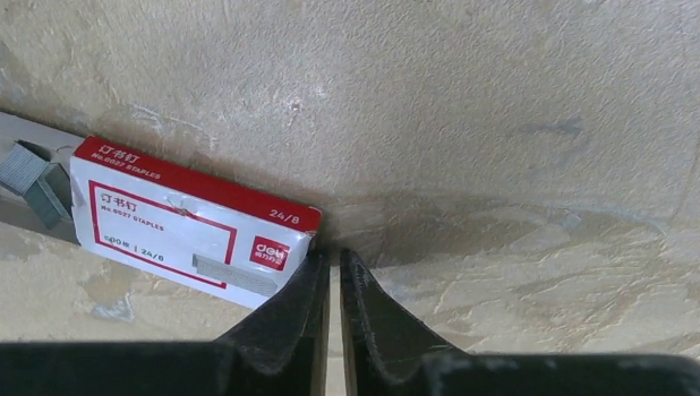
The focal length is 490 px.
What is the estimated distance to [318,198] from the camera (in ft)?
0.450

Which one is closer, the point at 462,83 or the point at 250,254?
the point at 462,83

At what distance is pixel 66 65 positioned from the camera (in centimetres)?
12.4

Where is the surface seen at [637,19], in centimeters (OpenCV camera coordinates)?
(5.6, -3.5, 9.6)

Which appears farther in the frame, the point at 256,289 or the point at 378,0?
the point at 256,289

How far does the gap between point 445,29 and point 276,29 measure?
0.037 meters

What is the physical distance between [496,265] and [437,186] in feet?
0.107

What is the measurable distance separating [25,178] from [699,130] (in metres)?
0.172

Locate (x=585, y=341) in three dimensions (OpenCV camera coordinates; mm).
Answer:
(74, 45, 156)

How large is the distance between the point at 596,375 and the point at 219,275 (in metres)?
0.126

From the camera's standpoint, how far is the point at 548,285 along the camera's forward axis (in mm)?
143

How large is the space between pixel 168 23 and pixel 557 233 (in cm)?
11.1

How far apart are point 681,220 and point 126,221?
147 millimetres

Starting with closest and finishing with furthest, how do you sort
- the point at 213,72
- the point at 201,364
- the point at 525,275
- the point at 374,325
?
the point at 201,364 → the point at 374,325 → the point at 213,72 → the point at 525,275

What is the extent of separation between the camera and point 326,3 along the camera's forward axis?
0.340 feet

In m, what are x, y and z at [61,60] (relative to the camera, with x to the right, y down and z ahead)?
(-0.074, -0.035, 0.123)

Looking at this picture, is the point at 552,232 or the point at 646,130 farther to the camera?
the point at 552,232

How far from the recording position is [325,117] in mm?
121

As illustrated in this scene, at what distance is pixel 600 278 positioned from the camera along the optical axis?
139mm

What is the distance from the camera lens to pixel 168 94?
0.124 metres

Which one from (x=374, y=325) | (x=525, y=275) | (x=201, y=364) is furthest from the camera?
(x=525, y=275)

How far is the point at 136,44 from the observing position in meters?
0.117

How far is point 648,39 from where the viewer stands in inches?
3.86
